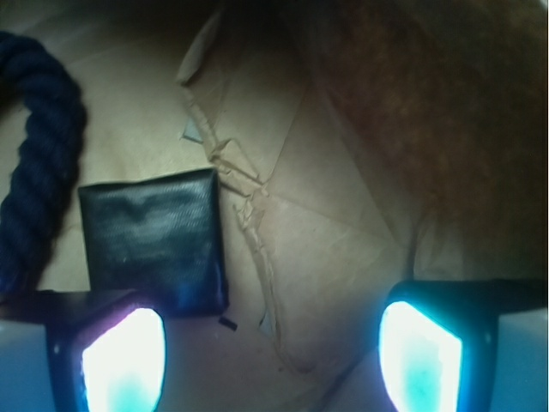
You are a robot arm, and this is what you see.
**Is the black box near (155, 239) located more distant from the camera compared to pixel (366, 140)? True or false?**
false

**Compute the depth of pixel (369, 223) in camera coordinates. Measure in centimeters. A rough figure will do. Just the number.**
11

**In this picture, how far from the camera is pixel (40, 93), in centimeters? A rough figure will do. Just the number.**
9

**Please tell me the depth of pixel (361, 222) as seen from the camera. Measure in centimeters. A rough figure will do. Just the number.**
11

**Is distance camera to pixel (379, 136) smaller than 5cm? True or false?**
false

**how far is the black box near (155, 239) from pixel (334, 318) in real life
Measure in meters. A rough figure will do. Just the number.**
0.07

